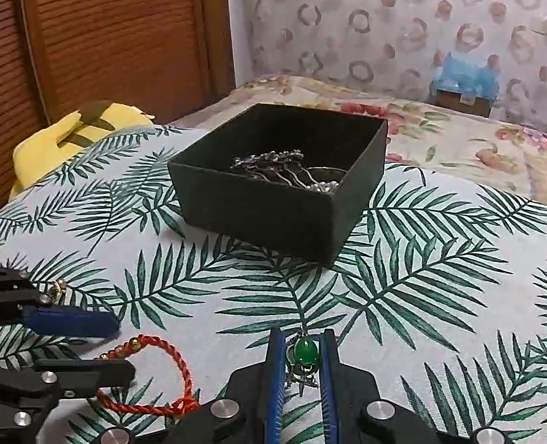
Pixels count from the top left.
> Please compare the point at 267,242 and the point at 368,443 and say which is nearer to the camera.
The point at 368,443
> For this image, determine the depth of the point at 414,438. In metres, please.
0.062 metres
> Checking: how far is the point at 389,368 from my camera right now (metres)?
0.165 metres
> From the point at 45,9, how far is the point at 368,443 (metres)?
1.094 metres
